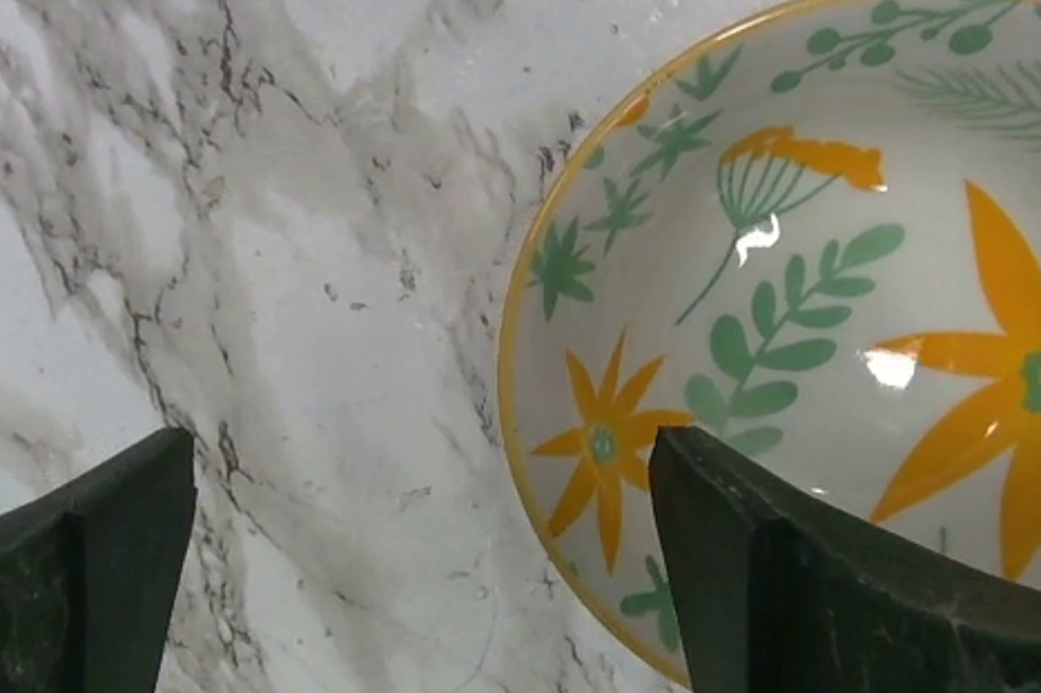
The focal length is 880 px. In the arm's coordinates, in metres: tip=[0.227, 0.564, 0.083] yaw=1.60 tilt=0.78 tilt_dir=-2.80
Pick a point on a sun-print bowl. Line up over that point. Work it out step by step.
Sun-print bowl: pixel (857, 243)
Spot straight below the gripper: (504, 372)
Offset right in the picture ≈ 0.073 m
Offset up in the picture ≈ 0.032 m
Picture right, in the arm's axes = (cos(yaw), sin(yaw)) = (cos(1.60), sin(1.60)) = (-0.029, 1.000)
Picture up, in the arm's axes = (-sin(yaw), cos(yaw)) = (-1.000, -0.029)
Move = offset right × picture right + offset up × picture up = 0.073 × (-0.029, 1.000) + 0.032 × (-1.000, -0.029) = (-0.034, 0.072) m
Goal = tip + move = (0.227, 0.564) + (-0.034, 0.072) = (0.193, 0.636) m
Length of the move = √((-0.034)² + 0.072²) = 0.080 m
Lined up before moving (within 0.02 m)? 0.080 ≥ 0.02, so no
